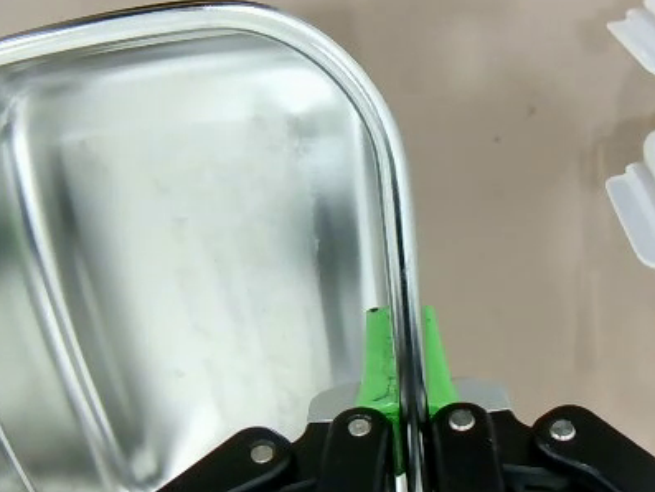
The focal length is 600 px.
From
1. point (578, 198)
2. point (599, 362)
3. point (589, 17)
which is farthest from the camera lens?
point (599, 362)

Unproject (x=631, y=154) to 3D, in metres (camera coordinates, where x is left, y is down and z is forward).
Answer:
(-0.179, -0.054, 0.322)

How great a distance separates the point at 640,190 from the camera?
25.3 centimetres

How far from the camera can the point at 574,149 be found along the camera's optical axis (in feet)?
1.07

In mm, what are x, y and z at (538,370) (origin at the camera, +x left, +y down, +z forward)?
(-137, 83, 373)

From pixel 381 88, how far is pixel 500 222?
0.347ft

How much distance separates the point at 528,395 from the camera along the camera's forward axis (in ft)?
1.25

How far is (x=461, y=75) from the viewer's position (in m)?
0.33

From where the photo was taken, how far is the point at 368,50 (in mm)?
329

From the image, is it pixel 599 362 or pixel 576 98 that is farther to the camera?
pixel 599 362

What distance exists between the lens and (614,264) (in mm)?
344

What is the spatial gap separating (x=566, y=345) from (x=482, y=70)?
0.603ft

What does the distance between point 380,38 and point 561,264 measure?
17.5cm

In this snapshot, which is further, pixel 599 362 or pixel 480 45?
pixel 599 362

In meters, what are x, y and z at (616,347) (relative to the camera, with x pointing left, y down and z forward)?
(-0.188, 0.069, 0.360)

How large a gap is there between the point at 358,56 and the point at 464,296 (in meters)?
0.16

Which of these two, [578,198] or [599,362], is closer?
[578,198]

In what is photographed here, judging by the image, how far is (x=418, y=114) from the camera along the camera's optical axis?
1.102 feet

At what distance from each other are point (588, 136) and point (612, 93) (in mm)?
30

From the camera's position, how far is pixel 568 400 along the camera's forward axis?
377 millimetres

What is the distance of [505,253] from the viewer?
13.88 inches

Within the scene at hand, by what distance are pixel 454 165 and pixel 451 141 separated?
0.048 feet

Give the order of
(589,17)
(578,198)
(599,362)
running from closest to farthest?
(589,17) < (578,198) < (599,362)
